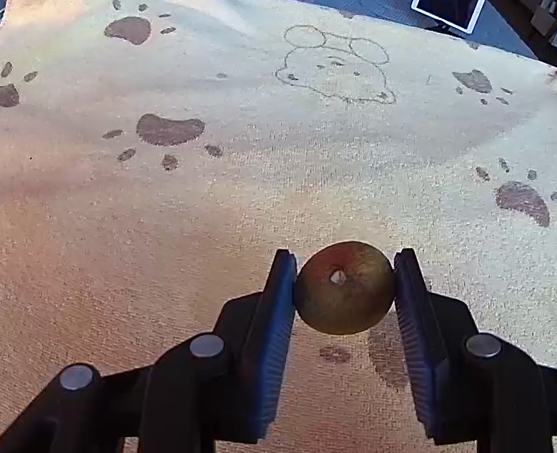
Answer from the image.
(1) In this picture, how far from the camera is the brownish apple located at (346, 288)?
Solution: around 11.4 centimetres
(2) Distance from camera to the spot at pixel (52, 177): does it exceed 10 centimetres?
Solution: yes
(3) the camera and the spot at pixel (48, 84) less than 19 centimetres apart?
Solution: no
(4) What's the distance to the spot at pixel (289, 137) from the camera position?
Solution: around 27.6 centimetres
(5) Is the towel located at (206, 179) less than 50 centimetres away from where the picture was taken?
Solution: yes
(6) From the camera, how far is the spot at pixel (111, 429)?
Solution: around 7.1 centimetres
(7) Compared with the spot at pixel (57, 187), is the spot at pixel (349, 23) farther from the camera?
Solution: yes
